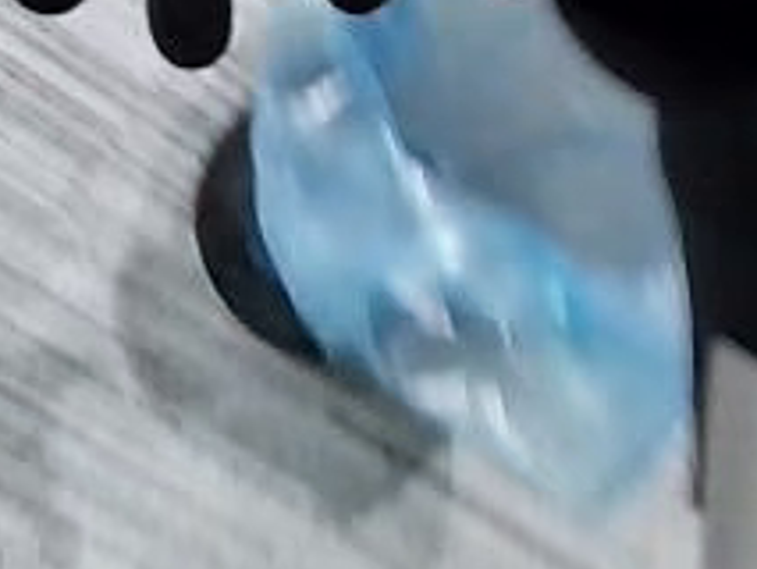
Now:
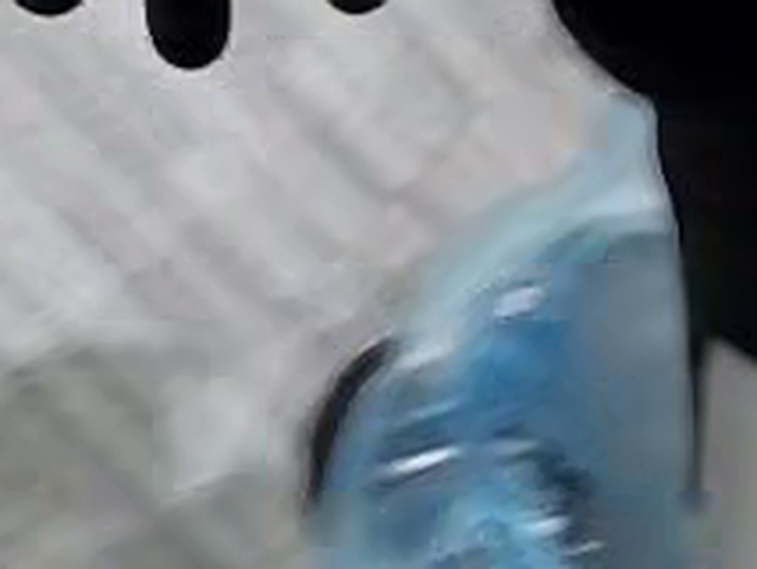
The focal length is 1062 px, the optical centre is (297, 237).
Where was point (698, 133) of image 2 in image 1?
on the gripper
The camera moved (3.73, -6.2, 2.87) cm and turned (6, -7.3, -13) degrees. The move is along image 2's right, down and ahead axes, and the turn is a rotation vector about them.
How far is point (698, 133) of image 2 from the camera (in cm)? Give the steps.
Same point in image 1: it moves with the camera, so can't triangulate
Depth by eye ≈ 5.6 cm
